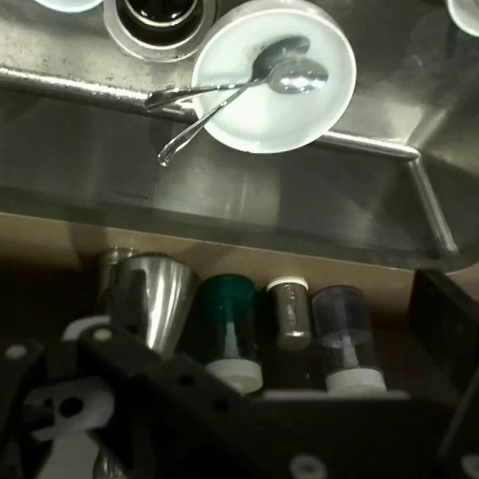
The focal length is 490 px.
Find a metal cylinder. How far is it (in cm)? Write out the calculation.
Location: (289, 287)
Opposite edges: (286, 277), (293, 350)
Span in pixels = √((293 − 286)² + (350 − 277)²) = 73 px
True span ≈ 8.0 cm
Depth = focal length × true span ÷ span in pixels = 490 × 8.0 ÷ 73 = 53.7 cm
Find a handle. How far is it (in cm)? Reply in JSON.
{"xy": [182, 138], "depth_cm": 52.2}
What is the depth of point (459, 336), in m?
0.131
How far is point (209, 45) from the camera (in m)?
0.442
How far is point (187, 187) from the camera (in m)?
0.536
